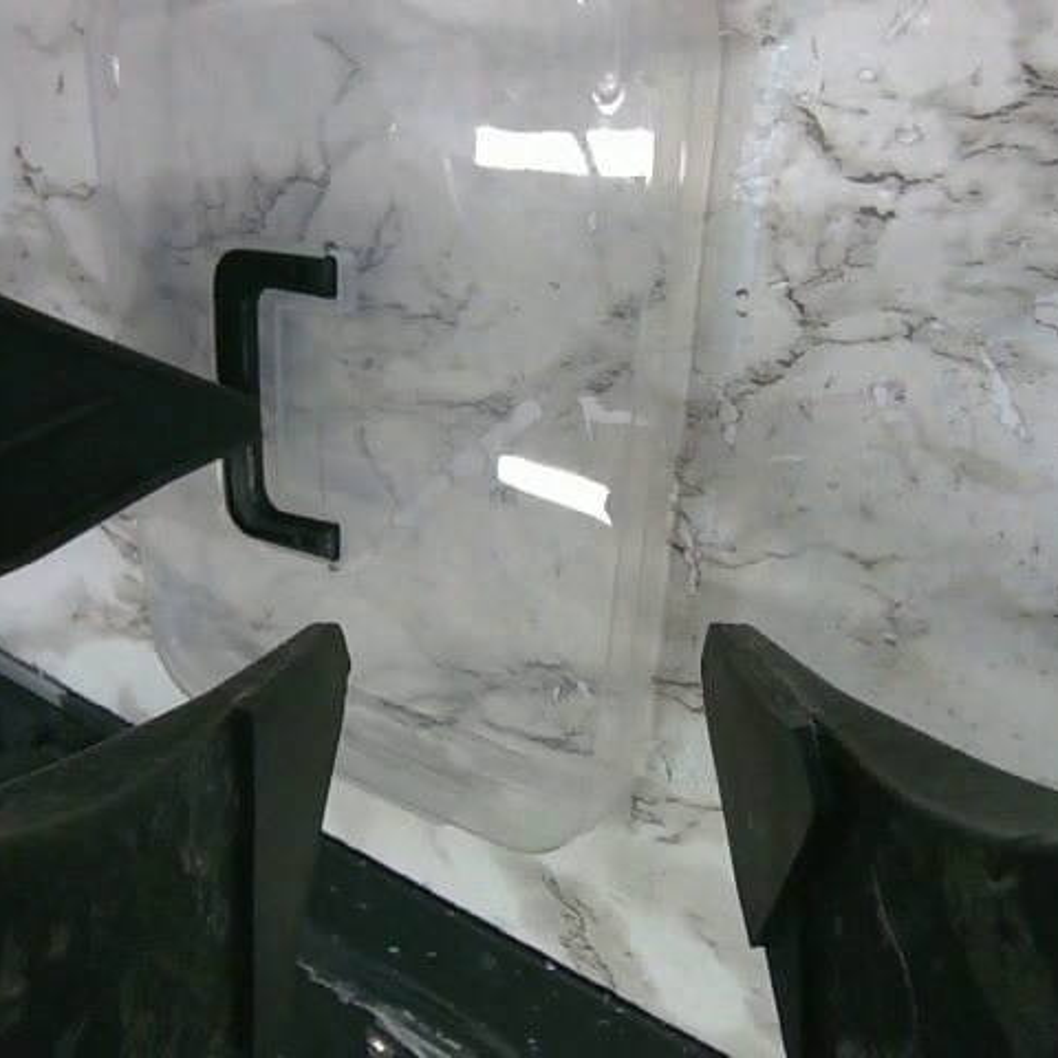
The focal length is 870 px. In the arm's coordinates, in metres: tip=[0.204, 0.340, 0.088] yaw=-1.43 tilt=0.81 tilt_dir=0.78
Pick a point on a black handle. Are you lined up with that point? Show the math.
Black handle: pixel (247, 274)
Spot straight below the gripper: (691, 543)
Error right in the picture ≈ -0.113 m
Error up in the picture ≈ 0.063 m
Picture right, in the arm's axes = (cos(yaw), sin(yaw)) = (cos(-1.43), sin(-1.43)) = (0.140, -0.990)
Picture up, in the arm's axes = (-sin(yaw), cos(yaw)) = (0.990, 0.140)
Move = error right × picture right + error up × picture up = -0.113 × (0.140, -0.990) + 0.063 × (0.990, 0.140) = (0.047, 0.121) m
Goal = tip + move = (0.204, 0.340) + (0.047, 0.121) = (0.251, 0.461) m
Length of the move = √(0.047² + 0.121²) = 0.130 m
Lined up (within 0.02 m)? 0.130 ≥ 0.02, so no
